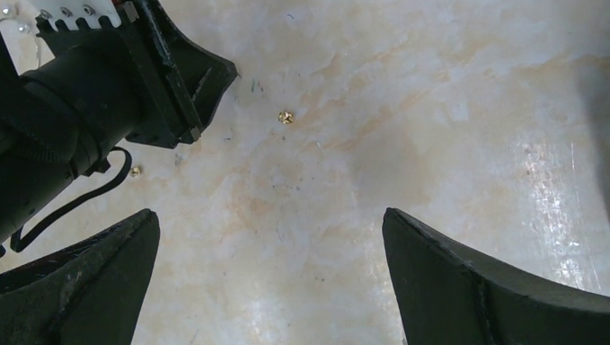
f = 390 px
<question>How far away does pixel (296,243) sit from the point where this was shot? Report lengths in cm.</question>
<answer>That's 32.3 centimetres.</answer>
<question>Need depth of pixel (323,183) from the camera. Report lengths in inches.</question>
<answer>I'd say 12.3 inches.</answer>
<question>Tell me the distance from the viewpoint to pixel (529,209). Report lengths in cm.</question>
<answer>Approximately 26.5 centimetres.</answer>
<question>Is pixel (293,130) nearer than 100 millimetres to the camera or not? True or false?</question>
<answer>False.</answer>
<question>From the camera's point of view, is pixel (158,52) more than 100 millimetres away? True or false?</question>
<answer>True.</answer>
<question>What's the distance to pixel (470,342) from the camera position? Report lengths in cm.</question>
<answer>I'd say 8.5 centimetres.</answer>
